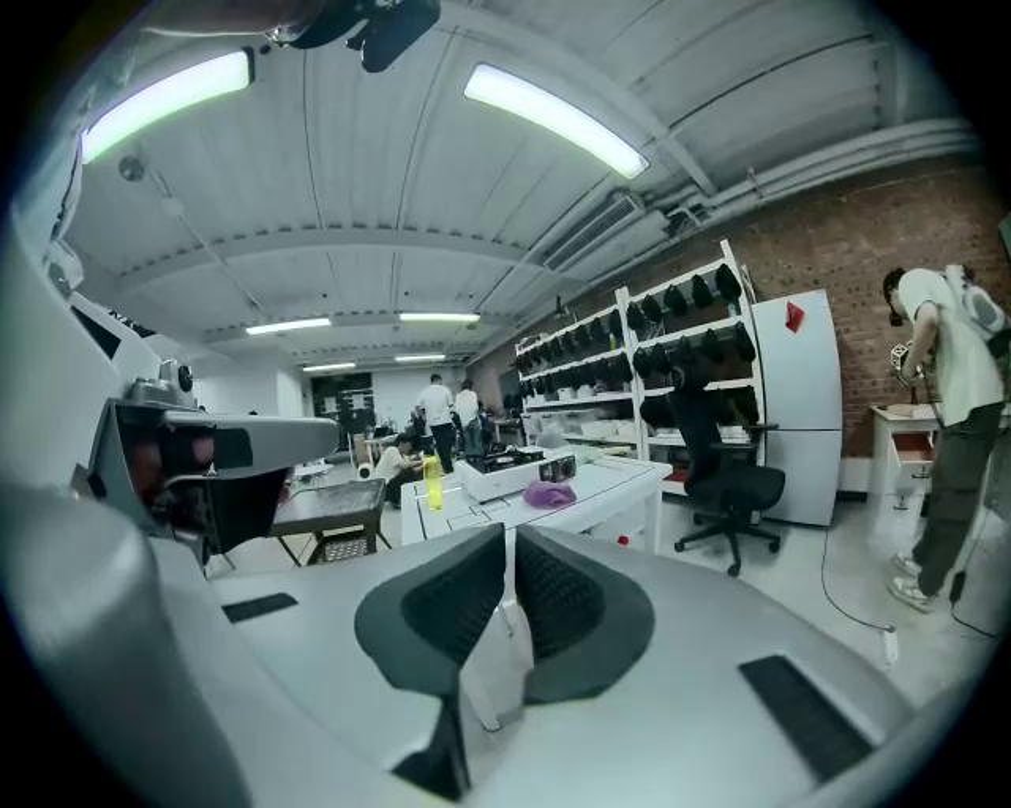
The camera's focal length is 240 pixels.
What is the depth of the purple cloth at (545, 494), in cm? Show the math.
Real size ≈ 12.8 cm
Endpoints: (523, 494), (574, 494)
Apparent size = 574 - 523 = 51 px
Depth = focal length × real size / apparent size = 240 × 12.8 / 51 = 60.2 cm
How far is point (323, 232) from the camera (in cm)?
158.9
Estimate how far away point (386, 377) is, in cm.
489.6
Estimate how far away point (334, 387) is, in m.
4.462
